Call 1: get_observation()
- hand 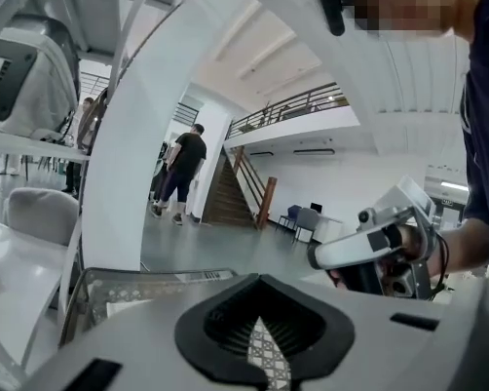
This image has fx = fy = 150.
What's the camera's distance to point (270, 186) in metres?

3.20

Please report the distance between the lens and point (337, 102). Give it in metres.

2.48

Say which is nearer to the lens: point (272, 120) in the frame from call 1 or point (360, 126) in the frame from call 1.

point (360, 126) in the frame from call 1

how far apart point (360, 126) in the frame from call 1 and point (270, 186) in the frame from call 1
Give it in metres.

2.07

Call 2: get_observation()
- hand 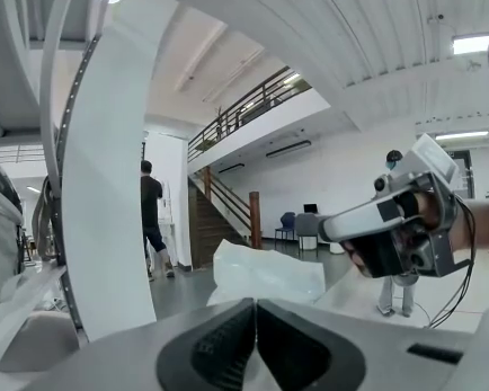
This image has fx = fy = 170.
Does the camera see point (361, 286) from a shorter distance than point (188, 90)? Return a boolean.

True

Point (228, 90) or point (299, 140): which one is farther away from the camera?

point (228, 90)

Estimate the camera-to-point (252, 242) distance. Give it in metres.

3.27

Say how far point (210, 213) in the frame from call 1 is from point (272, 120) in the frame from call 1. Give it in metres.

3.28

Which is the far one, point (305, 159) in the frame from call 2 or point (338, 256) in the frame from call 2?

point (305, 159) in the frame from call 2

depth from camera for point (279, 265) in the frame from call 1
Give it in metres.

1.63

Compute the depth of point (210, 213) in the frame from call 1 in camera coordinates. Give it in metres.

2.86

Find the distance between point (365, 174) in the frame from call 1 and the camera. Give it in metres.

2.57

